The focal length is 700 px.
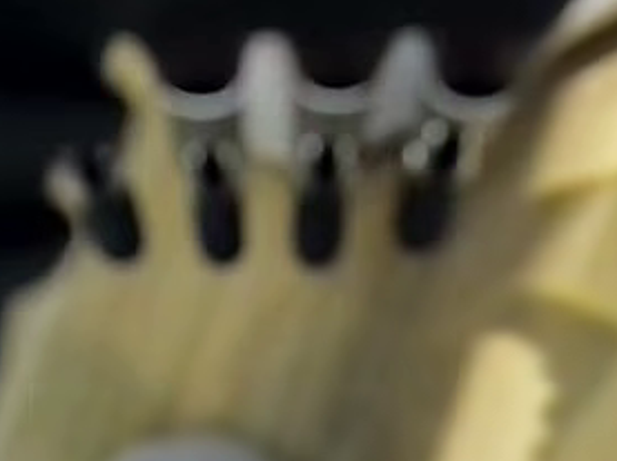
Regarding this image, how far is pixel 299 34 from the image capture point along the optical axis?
0.082m

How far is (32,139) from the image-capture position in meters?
0.069

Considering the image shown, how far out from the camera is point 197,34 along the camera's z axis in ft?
0.271

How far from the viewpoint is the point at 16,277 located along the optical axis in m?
0.075

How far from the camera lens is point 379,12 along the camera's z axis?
3.20 inches

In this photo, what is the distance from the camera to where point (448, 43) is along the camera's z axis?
8.7cm

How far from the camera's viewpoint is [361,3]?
0.263ft

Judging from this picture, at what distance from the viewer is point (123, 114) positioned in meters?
0.076
